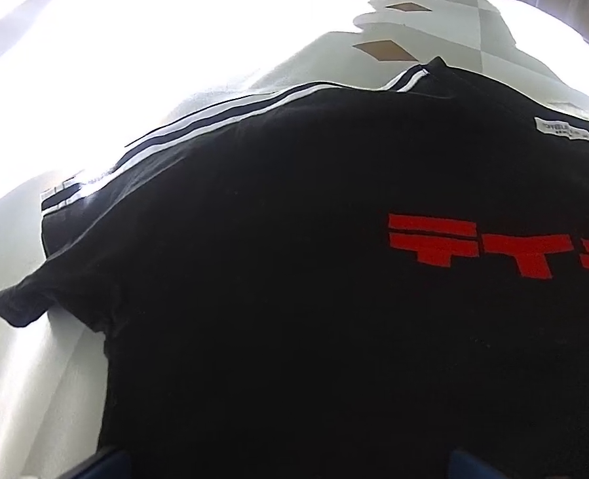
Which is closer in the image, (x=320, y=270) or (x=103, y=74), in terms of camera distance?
(x=320, y=270)

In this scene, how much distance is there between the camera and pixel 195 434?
13.9 centimetres

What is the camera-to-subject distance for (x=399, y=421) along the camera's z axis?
0.14m

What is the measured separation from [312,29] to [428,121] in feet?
0.89

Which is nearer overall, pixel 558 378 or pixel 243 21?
pixel 558 378

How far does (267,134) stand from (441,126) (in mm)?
90

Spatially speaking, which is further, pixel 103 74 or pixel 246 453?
pixel 103 74

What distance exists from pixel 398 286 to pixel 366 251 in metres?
0.02

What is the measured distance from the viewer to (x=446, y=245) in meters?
0.20

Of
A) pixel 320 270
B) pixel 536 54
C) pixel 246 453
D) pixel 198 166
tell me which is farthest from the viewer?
pixel 536 54

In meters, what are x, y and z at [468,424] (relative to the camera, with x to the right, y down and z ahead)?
(0.056, 0.057, 0.140)

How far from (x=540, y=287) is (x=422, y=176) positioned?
0.247ft

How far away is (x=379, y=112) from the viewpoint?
24.8cm

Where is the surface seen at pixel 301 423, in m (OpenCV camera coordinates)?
(0.002, 0.056, 0.143)

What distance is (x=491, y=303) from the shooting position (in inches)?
6.95

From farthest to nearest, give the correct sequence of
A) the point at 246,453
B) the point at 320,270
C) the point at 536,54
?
the point at 536,54
the point at 320,270
the point at 246,453

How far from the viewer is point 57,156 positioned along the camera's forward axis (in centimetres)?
31.4

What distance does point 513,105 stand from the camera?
260mm

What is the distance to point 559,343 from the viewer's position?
16.1 centimetres

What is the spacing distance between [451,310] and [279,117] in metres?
0.13

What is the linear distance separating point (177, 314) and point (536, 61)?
442 millimetres

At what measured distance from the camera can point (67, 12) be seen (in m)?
0.46

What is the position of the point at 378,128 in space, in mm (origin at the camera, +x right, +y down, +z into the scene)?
(42, -57, 241)
